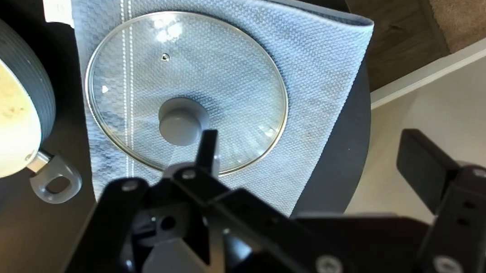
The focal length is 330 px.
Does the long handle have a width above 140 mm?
No.
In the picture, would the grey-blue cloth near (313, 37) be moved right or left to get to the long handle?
left
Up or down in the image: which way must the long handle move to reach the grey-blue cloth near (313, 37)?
up
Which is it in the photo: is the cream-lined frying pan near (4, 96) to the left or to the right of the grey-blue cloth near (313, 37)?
left
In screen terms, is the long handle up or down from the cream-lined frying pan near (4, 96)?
down
